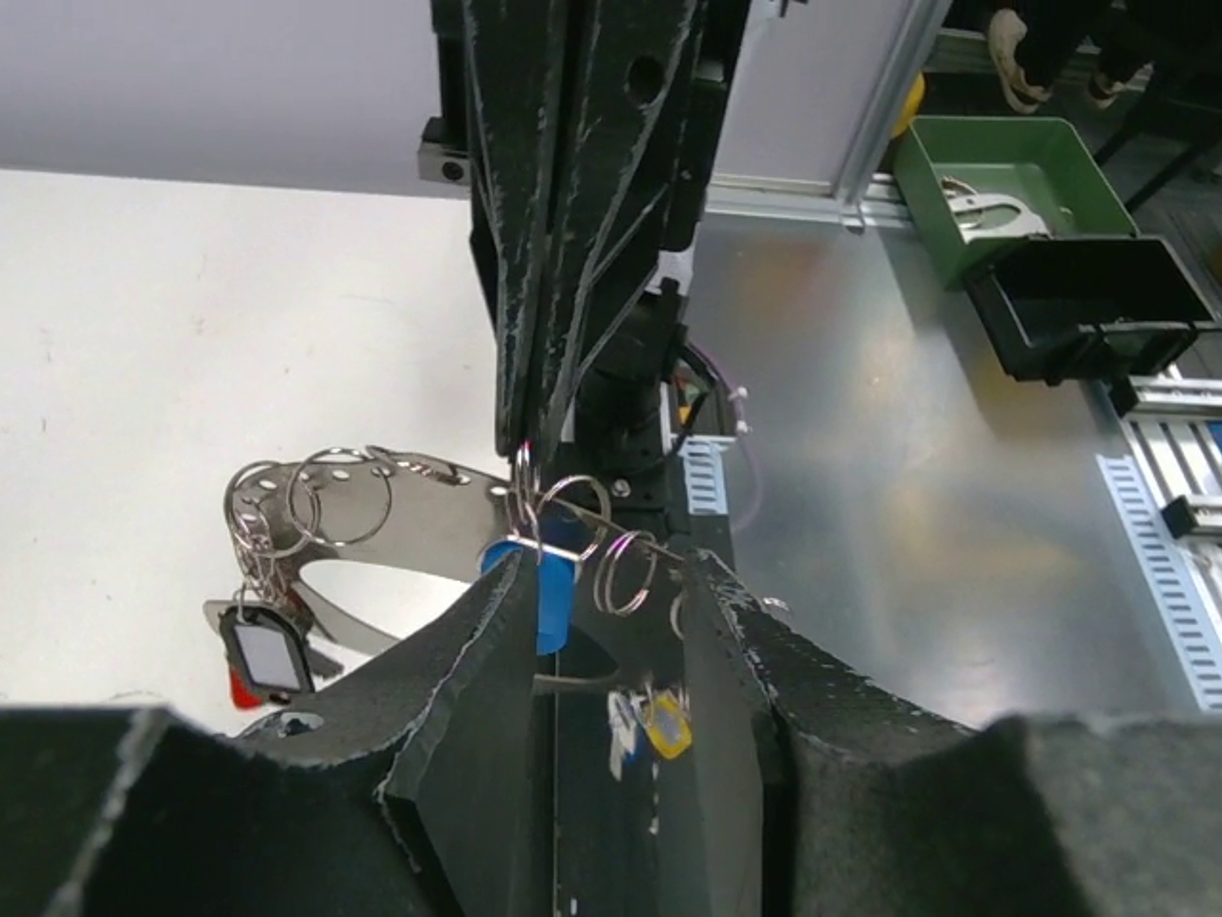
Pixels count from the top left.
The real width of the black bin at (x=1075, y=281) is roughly 13.2 centimeters.
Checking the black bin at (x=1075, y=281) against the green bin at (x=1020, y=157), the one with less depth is the black bin.
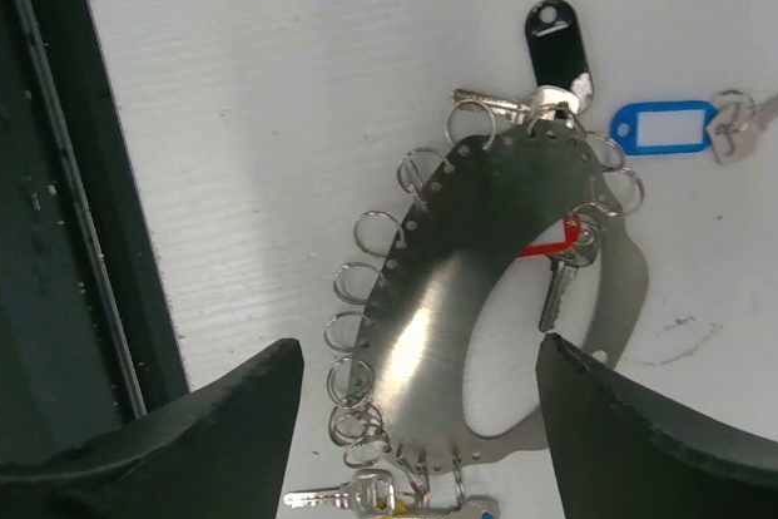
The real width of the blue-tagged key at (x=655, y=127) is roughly 2.2 centimeters.
